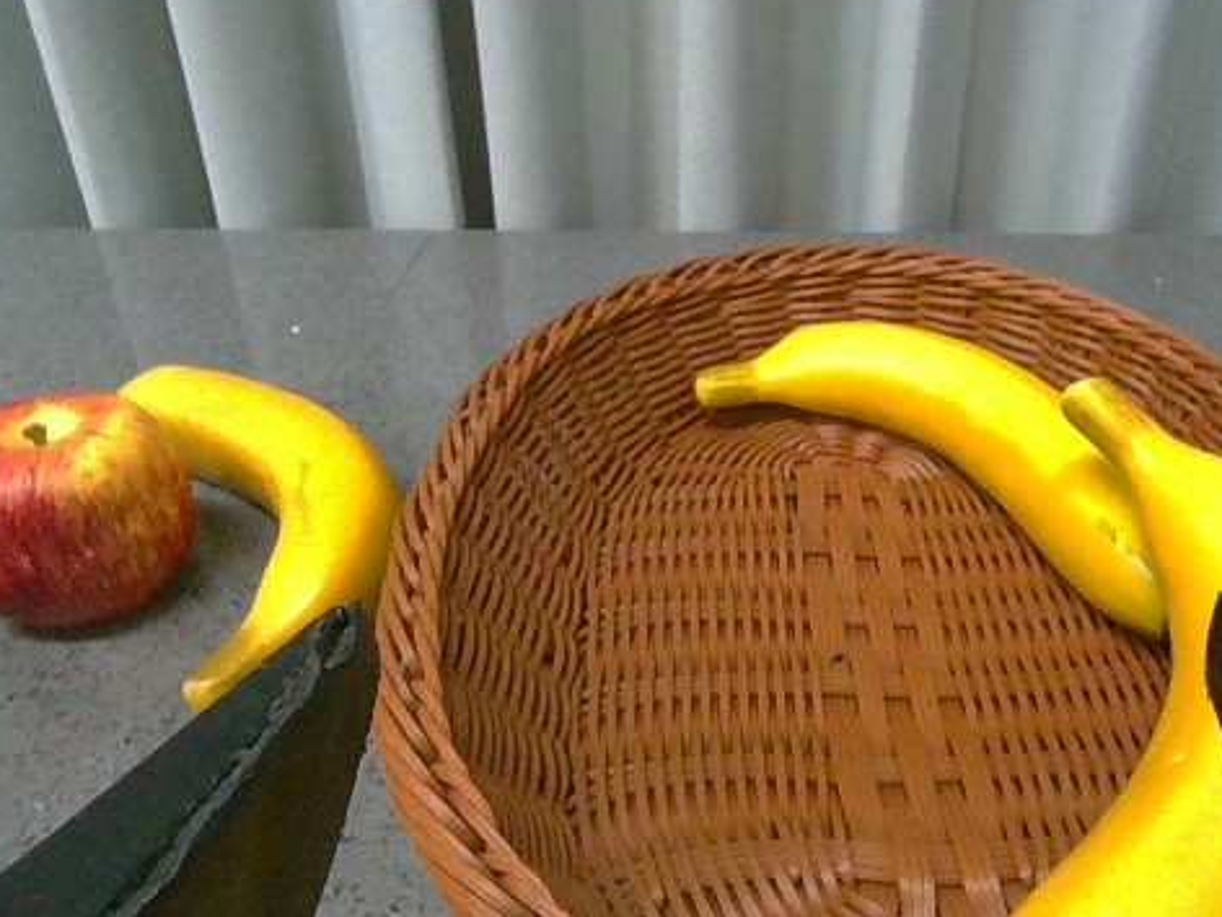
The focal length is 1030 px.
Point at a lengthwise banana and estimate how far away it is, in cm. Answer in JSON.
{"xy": [1168, 910], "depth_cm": 18.1}
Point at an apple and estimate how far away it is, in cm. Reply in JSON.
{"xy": [58, 496], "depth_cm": 29.9}
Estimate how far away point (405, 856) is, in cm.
25.6
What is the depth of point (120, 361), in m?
0.482
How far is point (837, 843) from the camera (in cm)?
24.7
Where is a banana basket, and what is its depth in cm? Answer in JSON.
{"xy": [746, 711], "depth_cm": 28.2}
